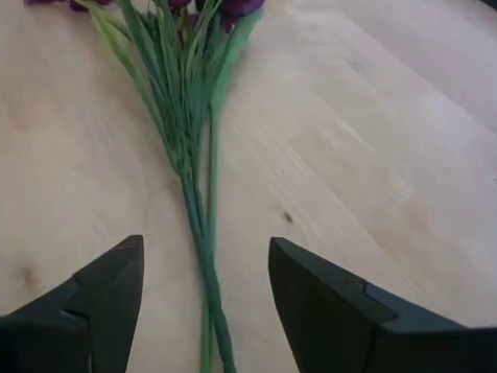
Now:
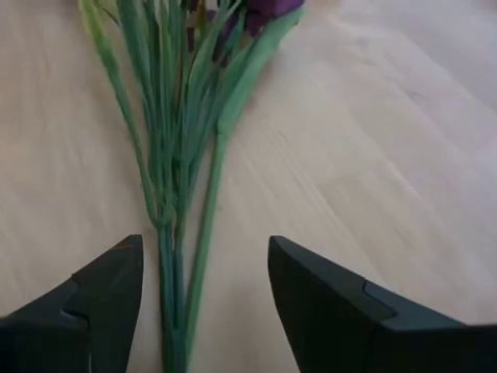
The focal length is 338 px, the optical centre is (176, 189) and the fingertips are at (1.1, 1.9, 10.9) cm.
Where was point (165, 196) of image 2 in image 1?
[183, 158]
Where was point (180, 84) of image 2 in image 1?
[180, 78]
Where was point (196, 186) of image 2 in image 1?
[202, 149]
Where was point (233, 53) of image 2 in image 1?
[214, 48]
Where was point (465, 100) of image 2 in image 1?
[396, 66]
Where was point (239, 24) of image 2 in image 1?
[216, 25]
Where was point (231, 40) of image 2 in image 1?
[212, 37]
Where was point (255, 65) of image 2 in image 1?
[232, 55]
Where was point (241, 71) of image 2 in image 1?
[222, 61]
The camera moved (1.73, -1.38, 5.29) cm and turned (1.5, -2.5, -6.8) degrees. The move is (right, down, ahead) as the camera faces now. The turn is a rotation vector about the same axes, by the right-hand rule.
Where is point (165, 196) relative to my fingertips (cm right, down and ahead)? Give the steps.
Same point in image 1: (183, 158)
Lens distortion: small
Without the rotation = (183, 158) rotated by (-1.5, 2.5, 6.8) degrees = (201, 169)
Shift in x = 201 - 165 = 36 px
Pixels from centre = 201 - 176 = 25 px
Depth = (focal length · move right - pixels from centre · move ahead) / shift = (338 · 1.73 - 25 · 5.29) / 36 = (584.74 - 132.25) / 36 = 452.49 / 36 = 12.6 cm
Right of the camera = (x - centre x) · depth / focal length = (165 - 176) · 12.6 / 338 = -0.4 cm
Down from the camera = (y - centre y) · depth / focal length = (196 - 189) · 12.6 / 338 = 0.3 cm
Offset = (right, down, depth) - fingertips = (-0.4, 0.3, 12.6) - (1.1, 1.9, 10.9) = (-1.5, -1.6, 1.7) cm
Between the fingers? no
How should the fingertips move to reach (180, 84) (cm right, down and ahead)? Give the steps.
Same point in image 1: (180, 78)
Lens distortion: small
Without the rotation = (180, 78) rotated by (-1.5, 2.5, 6.8) degrees = (207, 90)
Shift in x = 207 - 180 = 27 px
Pixels from centre = 207 - 176 = 31 px
Depth = (focal length · move right - pixels from centre · move ahead) / shift = (338 · 1.73 - 31 · 5.29) / 27 = (584.74 - 163.99) / 27 = 420.75 / 27 = 15.6 cm
Right of the camera = (x - centre x) · depth / focal length = (180 - 176) · 15.6 / 338 = 0.2 cm
Down from the camera = (y - centre y) · depth / focal length = (84 - 189) · 15.6 / 338 = -4.8 cm
Offset = (right, down, depth) - fingertips = (0.2, -4.8, 15.6) - (1.1, 1.9, 10.9) = (-0.9, -6.7, 4.7) cm
Between the fingers? no
